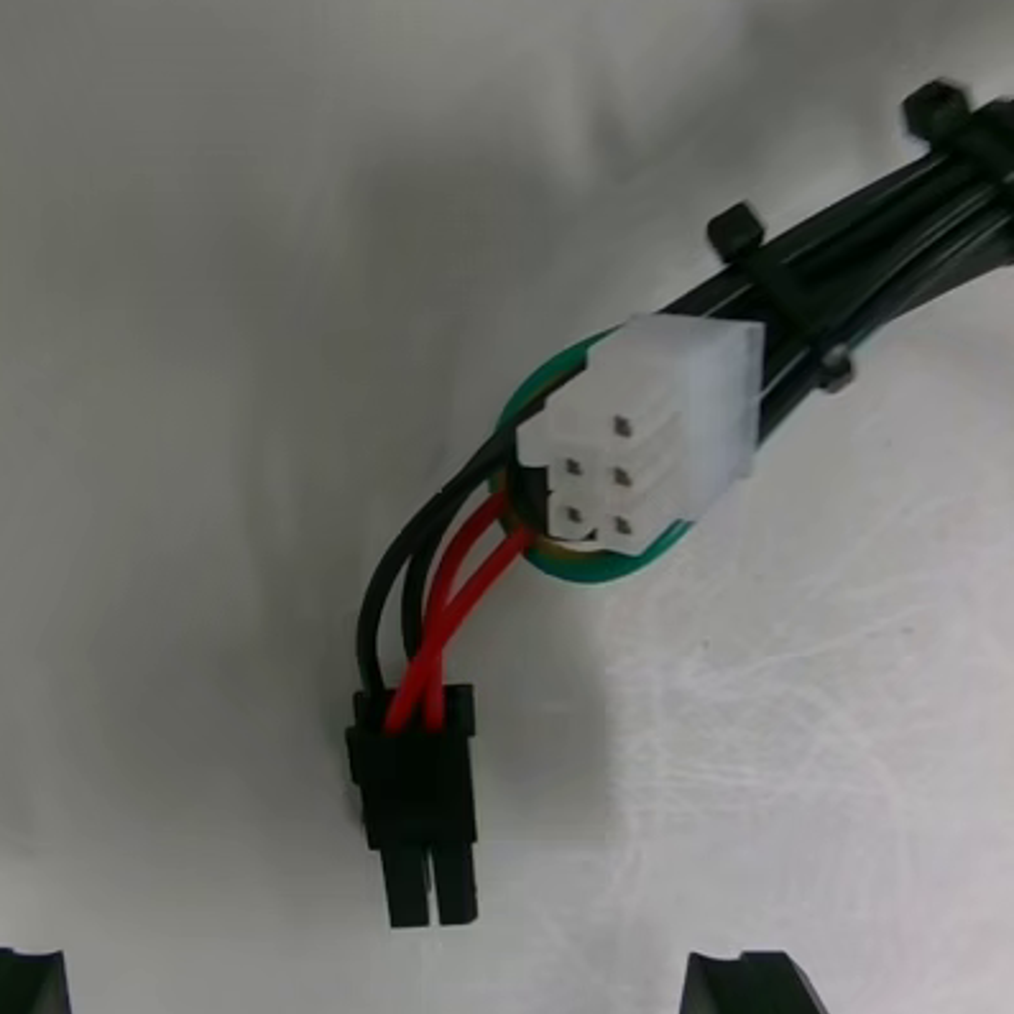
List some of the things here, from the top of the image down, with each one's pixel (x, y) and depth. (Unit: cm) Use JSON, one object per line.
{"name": "white plastic connector", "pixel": [660, 420], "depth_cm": 7.6}
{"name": "black cable connector", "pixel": [415, 785], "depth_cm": 11.2}

